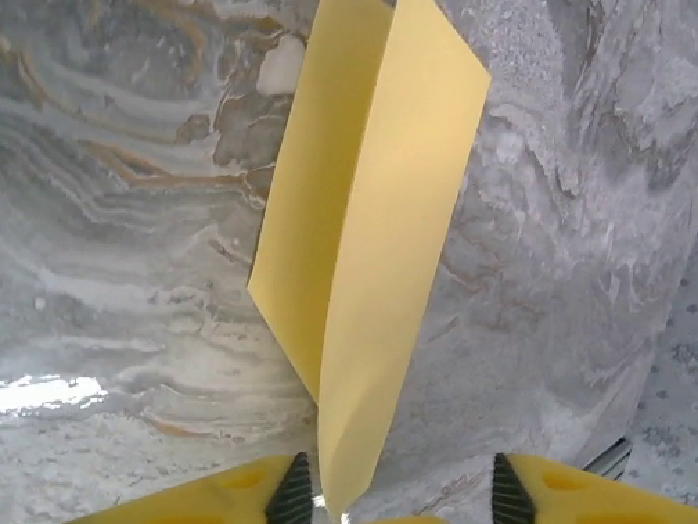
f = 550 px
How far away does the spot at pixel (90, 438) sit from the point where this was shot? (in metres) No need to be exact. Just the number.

0.15

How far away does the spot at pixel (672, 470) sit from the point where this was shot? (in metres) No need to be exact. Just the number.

0.64

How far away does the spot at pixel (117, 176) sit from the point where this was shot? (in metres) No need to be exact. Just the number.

0.14

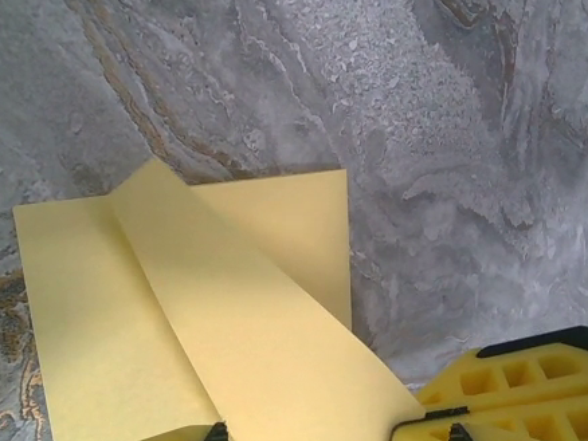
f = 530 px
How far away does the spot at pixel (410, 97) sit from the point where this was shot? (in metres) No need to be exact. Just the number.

0.19

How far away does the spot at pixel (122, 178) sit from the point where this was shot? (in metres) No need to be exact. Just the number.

0.12

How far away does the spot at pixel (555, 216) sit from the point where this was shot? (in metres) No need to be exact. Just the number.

0.29

